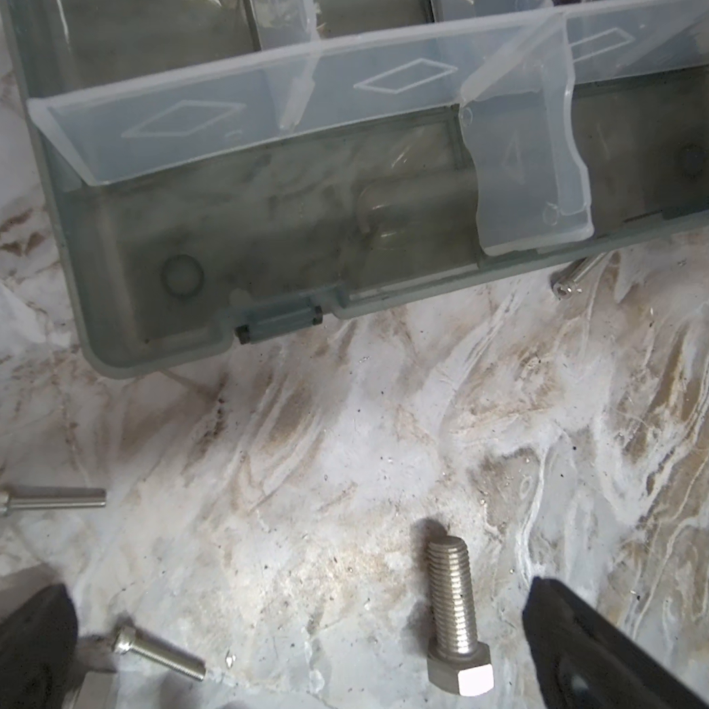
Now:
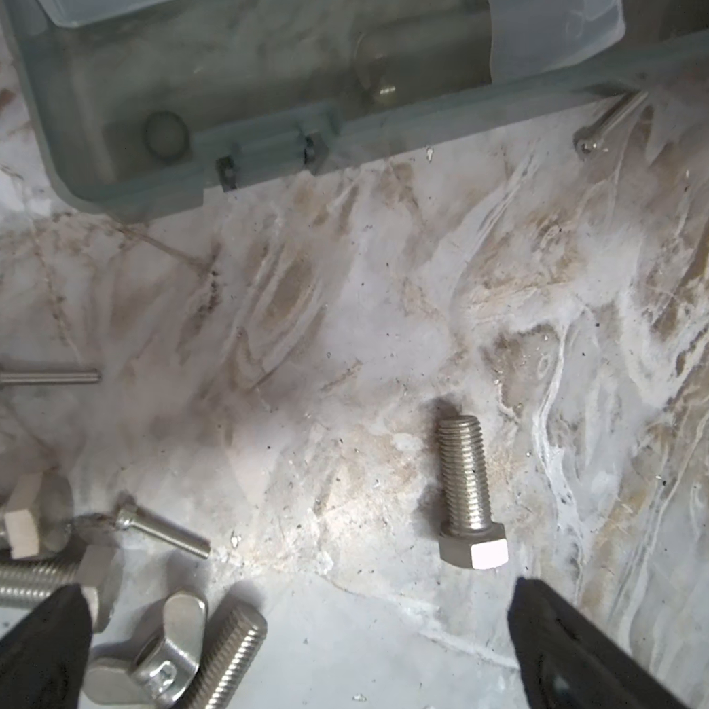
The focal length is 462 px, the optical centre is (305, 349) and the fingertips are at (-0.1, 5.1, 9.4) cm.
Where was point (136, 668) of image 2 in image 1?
out of view
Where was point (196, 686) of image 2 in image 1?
out of view
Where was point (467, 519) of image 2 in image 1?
[454, 643]
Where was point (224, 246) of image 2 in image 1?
[231, 375]
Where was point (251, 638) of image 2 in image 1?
out of view
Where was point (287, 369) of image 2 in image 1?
[286, 491]
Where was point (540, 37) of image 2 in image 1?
[521, 215]
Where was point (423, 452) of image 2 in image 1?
[413, 570]
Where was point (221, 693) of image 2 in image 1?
out of view
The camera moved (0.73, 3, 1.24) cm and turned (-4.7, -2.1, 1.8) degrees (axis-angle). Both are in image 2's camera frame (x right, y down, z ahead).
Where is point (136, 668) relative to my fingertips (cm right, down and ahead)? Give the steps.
Match in image 1: out of view, so can't triangulate
Depth ≈ 15.6 cm
Right of the camera ≈ -5.7 cm
Down from the camera ≈ 10.1 cm
Offset = (right, down, depth) - fingertips = (-5.7, 10.1, 15.6) - (-0.1, 5.1, 9.4) = (-5.6, 5.0, 6.2) cm
Between the fingers? no
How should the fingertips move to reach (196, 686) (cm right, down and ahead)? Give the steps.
Match in image 1: out of view, so can't triangulate
Depth ≈ 15.9 cm
Right of the camera ≈ -3.8 cm
Down from the camera ≈ 10.9 cm
Offset = (right, down, depth) - fingertips = (-3.8, 10.9, 15.9) - (-0.1, 5.1, 9.4) = (-3.7, 5.8, 6.5) cm
Between the fingers? no
